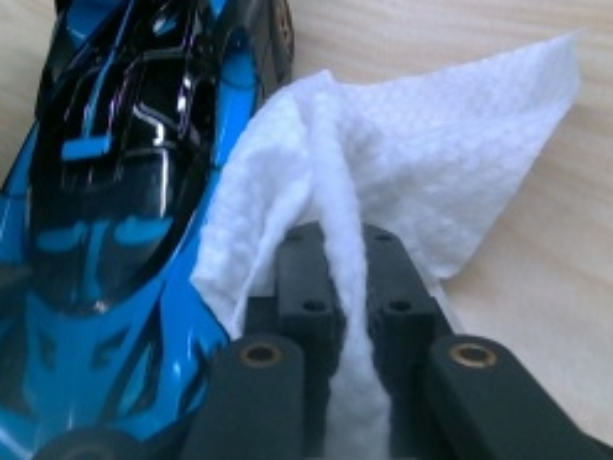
From the lens, the surface at (342, 441) is about 7.0 centimeters away.
Between the surface at (80, 154) and the surface at (525, 6), the object deeper in the scene is the surface at (525, 6).
Along the camera's viewing axis, the surface at (579, 40) is 13.7 centimeters out.
The distance of the surface at (465, 132) from the surface at (579, 40) is about 6.4 centimeters.
In camera coordinates, the surface at (295, 144) has a depth of 8.6 centimeters.
In the real scene, the surface at (574, 406) and the surface at (525, 6) are separated by 10.6 centimeters, point to point.
The surface at (465, 132) sits 9.7 centimeters from the camera.
The vector from the surface at (80, 154) to the surface at (342, 441) has a length of 7.8 centimeters.
